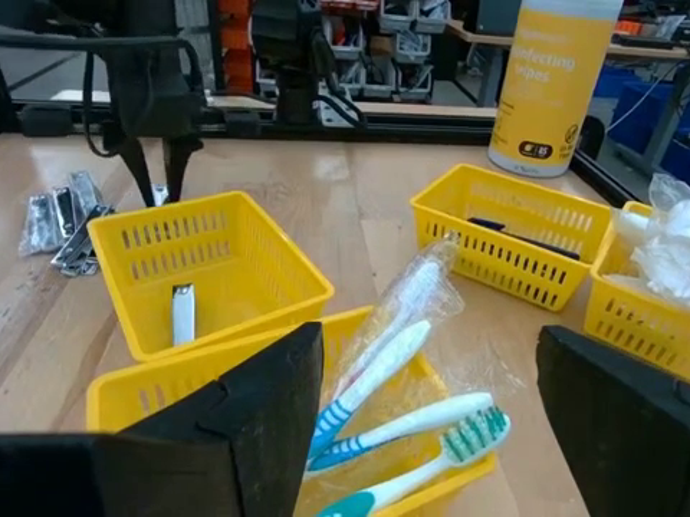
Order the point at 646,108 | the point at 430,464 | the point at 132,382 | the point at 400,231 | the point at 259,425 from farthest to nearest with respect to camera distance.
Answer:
1. the point at 646,108
2. the point at 400,231
3. the point at 132,382
4. the point at 430,464
5. the point at 259,425

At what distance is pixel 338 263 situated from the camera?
40.7cm

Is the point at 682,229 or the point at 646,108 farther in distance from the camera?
the point at 646,108

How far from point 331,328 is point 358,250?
173 mm

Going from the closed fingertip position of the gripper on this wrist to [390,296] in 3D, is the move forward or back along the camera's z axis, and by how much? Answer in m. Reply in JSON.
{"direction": "forward", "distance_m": 0.144}

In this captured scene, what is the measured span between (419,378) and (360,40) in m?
2.05

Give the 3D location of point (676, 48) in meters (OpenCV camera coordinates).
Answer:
(1.589, -1.012, 2.094)

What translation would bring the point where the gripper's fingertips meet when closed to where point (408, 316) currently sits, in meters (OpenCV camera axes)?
(0.014, 0.011, 0.133)

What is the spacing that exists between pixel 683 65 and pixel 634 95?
0.48m

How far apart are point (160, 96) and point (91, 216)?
0.15 metres

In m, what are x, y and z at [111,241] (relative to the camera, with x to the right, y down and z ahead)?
(-0.158, -0.011, 0.330)

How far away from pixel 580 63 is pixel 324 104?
1.109 feet

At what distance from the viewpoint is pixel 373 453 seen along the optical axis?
0.21 meters

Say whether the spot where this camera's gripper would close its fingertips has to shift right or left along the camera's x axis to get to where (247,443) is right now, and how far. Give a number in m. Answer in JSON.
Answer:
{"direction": "left", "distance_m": 0.033}

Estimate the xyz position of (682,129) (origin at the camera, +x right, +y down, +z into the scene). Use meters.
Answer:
(2.173, -0.831, 2.812)

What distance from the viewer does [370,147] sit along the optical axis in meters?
0.63

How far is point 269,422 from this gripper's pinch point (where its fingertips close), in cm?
4.8

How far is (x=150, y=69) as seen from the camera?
0.34m

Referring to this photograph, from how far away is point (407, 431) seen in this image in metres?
0.20

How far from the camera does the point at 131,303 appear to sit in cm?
34.0

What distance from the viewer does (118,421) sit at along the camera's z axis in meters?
0.22

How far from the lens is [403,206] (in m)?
0.50

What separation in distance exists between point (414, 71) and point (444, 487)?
85.95 inches

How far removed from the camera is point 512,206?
1.465 ft

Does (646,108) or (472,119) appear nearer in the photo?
(472,119)

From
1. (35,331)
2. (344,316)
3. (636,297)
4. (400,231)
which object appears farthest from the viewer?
(400,231)

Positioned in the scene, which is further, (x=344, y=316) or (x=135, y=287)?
(x=135, y=287)
